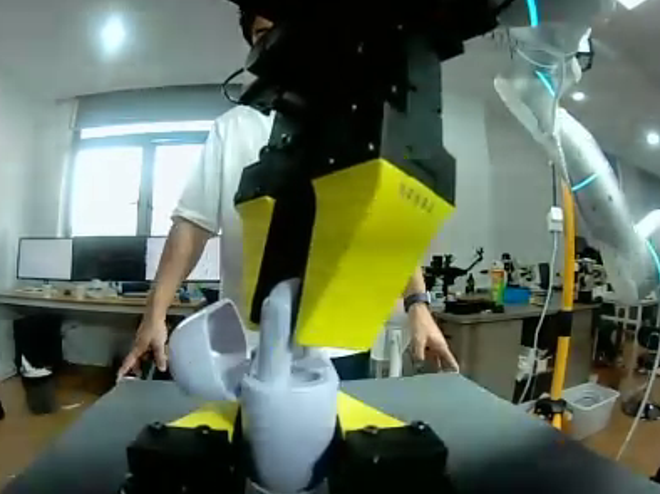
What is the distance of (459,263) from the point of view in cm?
290.7

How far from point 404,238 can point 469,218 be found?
123.71 inches

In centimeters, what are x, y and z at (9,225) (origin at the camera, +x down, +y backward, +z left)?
(-21.1, -194.9, 254.2)

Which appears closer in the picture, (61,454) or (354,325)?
(354,325)

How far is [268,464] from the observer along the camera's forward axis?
0.077m

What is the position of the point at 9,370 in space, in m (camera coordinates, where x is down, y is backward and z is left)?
(0.965, -1.764, 2.474)

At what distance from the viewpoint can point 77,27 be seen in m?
1.616

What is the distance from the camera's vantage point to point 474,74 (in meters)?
2.676

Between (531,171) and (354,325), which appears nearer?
(354,325)

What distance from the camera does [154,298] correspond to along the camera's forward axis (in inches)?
27.21

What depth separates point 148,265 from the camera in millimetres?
2284

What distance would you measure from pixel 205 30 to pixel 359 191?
8.658ft

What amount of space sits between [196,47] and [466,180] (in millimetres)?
2493

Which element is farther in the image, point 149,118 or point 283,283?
point 149,118

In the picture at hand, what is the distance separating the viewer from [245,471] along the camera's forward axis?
0.262 ft

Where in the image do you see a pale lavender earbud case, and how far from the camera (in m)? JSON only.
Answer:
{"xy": [288, 419], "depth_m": 0.075}

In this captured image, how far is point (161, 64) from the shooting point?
91.53 inches

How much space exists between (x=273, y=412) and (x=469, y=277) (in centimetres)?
285.3
